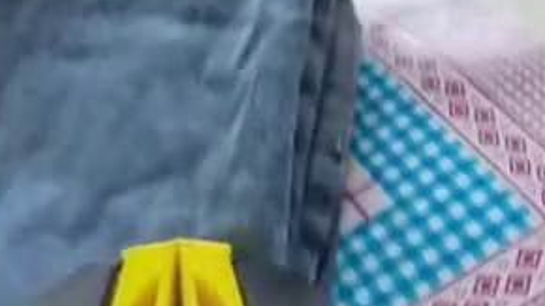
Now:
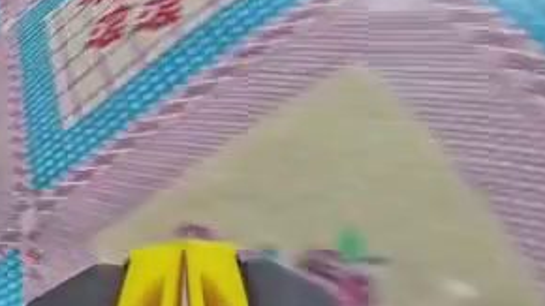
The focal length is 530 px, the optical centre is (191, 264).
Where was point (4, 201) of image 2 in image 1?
out of view
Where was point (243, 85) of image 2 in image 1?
out of view
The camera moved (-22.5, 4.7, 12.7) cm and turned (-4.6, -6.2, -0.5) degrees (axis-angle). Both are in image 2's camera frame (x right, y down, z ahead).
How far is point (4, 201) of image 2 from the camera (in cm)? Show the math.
In image 1: out of view, so can't triangulate
Estimated depth: about 38.0 cm
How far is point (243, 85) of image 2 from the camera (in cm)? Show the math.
In image 1: out of view, so can't triangulate
Estimated depth: about 27.8 cm
